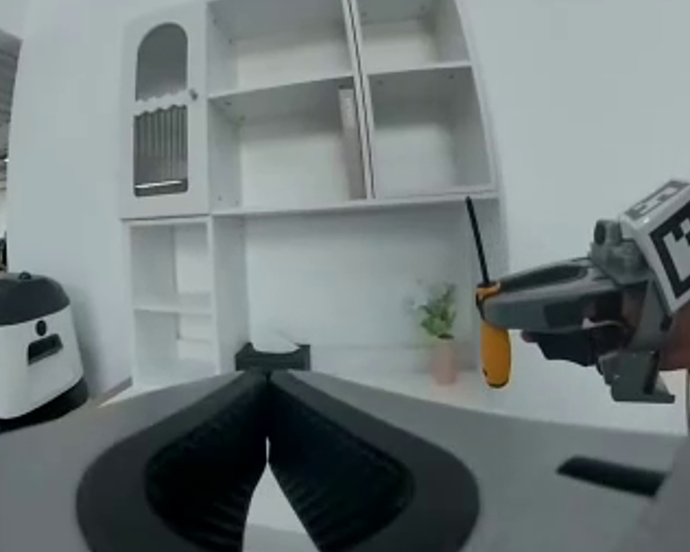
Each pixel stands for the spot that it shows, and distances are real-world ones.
Q1. How far is point <381, 204> away from point <396, 33>?
A1. 24.3 inches.

Q2. How far is point <175, 247> from me, looking through this camera?
A2. 40.0 inches.

Q3. What's the straight distance from point <101, 164> over to point <49, 180>?
A3. 13.1 inches.

Q4. Check: point <289, 166> nearer than 90 inches to camera? Yes or no?
A4. Yes.

